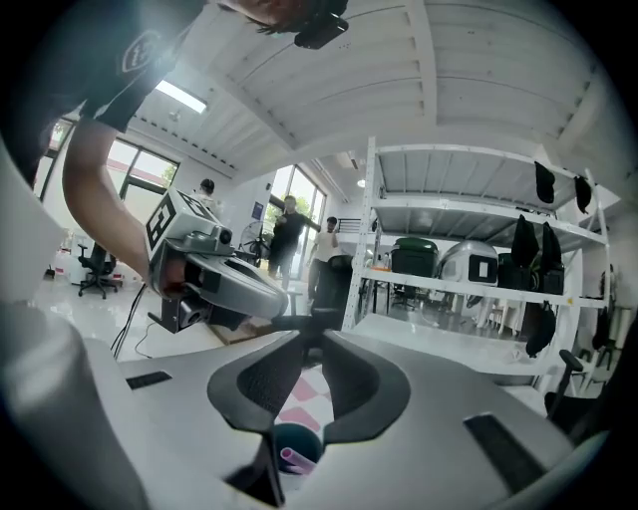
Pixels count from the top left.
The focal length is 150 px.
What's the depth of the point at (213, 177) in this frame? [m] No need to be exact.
It's about 2.54 m away.

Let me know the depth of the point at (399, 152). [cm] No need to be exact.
81 cm or so.

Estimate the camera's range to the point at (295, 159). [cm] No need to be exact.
Roughly 212 cm.

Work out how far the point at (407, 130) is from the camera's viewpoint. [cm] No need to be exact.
Maybe 125 cm.

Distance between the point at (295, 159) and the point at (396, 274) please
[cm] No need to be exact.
It comes to 226 cm.

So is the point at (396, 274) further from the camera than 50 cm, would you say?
yes

